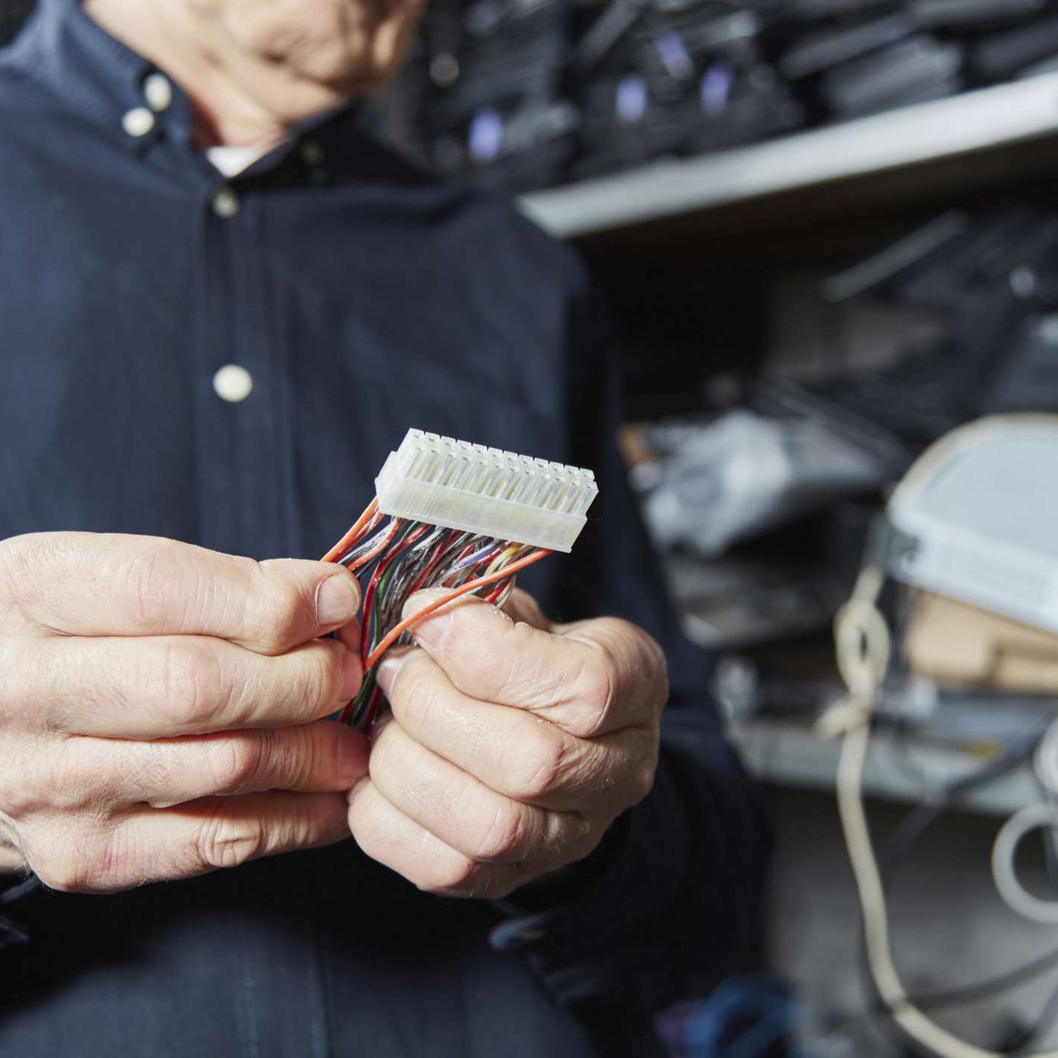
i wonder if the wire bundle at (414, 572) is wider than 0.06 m No.
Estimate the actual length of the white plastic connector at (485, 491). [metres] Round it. 0.05 m.
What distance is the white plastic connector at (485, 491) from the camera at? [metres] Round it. 0.44 m.
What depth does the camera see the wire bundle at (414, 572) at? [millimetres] 471 mm.
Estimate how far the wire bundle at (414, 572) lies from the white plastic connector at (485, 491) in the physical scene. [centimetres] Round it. 4 cm.
